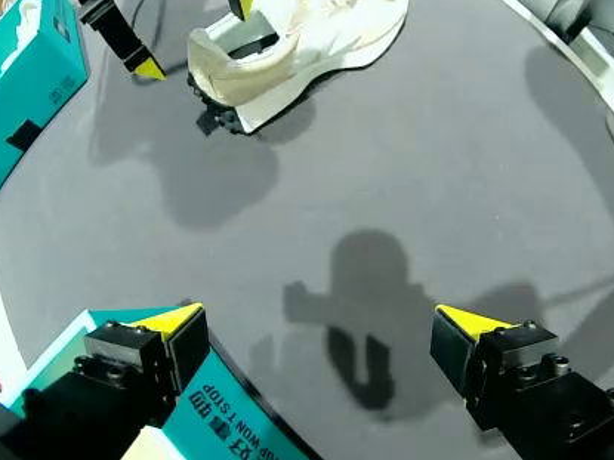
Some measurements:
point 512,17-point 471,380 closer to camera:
point 471,380
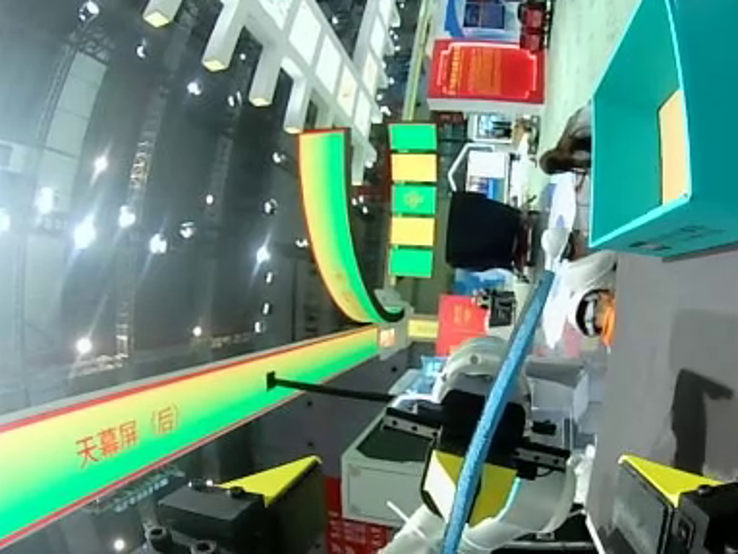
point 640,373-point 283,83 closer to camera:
point 640,373
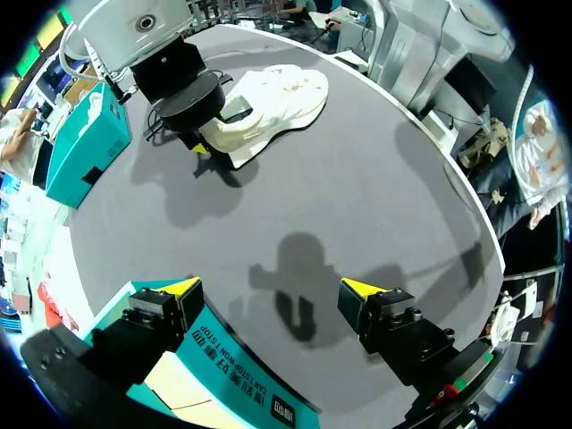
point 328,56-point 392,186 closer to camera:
point 392,186
